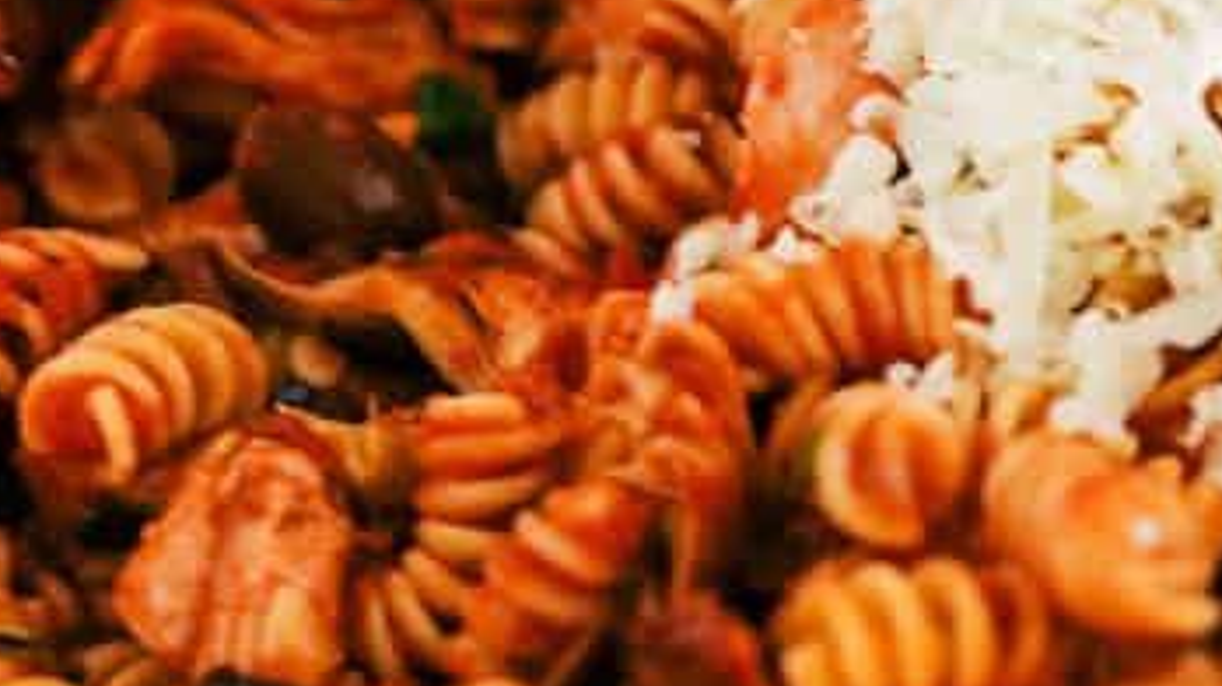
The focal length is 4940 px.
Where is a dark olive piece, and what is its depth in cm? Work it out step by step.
Pixel: (334, 183)
Endpoints: (239, 152), (442, 218)
Size in the image = sqrt((442 - 239)**2 + (218 - 152)**2) = 213 px
Real size ~ 2.1 cm
Distance from the camera = focal length * real size / size in the image = 4940 * 2.1 / 213 = 48.7 cm
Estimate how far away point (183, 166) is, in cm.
52.0
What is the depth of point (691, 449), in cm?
44.9
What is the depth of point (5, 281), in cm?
48.4
